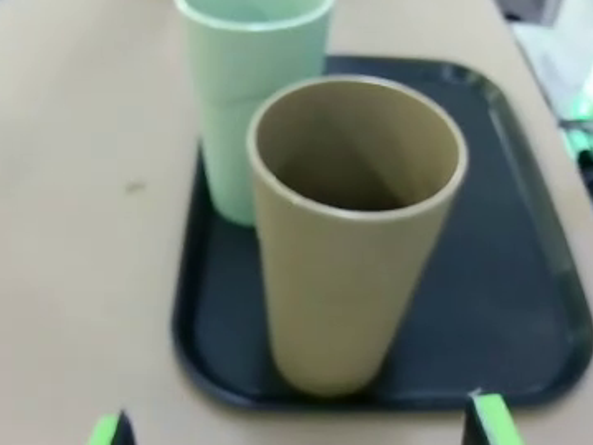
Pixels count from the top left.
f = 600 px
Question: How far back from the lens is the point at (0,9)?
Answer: approximately 24.6 inches

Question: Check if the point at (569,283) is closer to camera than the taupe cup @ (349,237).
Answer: no

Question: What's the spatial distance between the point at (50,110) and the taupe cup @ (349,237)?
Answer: approximately 14.9 inches

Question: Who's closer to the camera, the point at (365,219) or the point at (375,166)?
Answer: the point at (365,219)

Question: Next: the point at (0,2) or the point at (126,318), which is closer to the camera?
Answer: the point at (126,318)

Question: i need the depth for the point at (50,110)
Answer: approximately 19.4 inches

